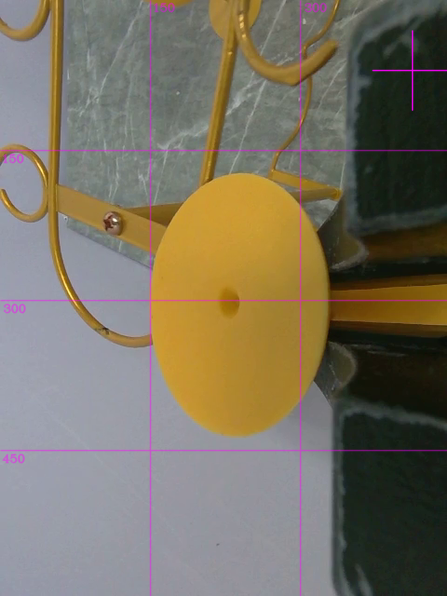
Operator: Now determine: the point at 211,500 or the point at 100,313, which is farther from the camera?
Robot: The point at 100,313 is further.
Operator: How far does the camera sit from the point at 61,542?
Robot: The point at 61,542 sits about 220 millimeters away.
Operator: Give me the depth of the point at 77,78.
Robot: About 617 millimeters from the camera.
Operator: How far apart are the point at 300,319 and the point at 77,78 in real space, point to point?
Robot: 708 millimeters or so.
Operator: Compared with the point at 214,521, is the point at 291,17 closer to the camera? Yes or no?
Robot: No.
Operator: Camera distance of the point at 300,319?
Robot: That's 86 millimeters.
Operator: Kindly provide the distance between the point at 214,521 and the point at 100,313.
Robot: That's roughly 301 millimeters.
